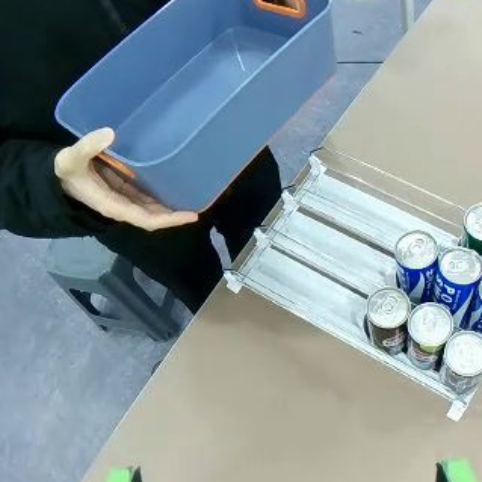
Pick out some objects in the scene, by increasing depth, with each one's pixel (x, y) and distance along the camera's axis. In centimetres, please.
- silver can: [429, 325]; 59.2 cm
- blue can: [416, 253]; 60.9 cm
- silver can: [387, 312]; 60.9 cm
- metal rack: [330, 242]; 78.5 cm
- gray plastic stool: [82, 266]; 145.0 cm

